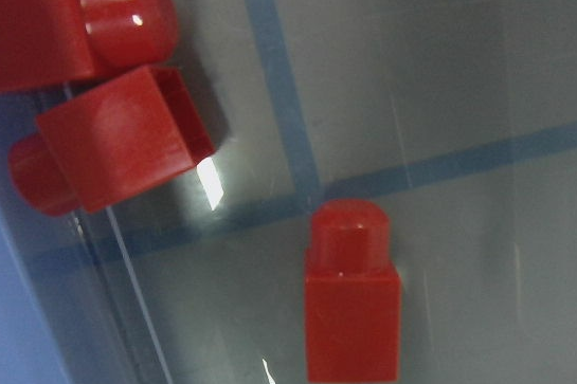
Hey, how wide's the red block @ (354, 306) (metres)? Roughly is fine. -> 0.03 metres
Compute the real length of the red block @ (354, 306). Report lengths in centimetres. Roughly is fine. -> 6 centimetres
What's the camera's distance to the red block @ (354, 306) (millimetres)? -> 157 millimetres
